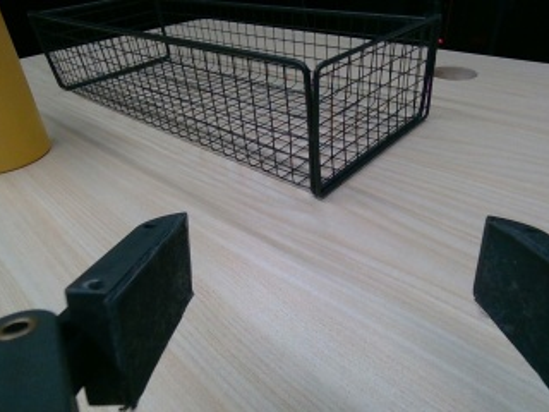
Any basket in view?

yes

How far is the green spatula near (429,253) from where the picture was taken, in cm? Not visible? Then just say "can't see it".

can't see it

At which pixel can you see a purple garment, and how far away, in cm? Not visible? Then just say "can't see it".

can't see it

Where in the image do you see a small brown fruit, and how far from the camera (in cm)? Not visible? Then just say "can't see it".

can't see it

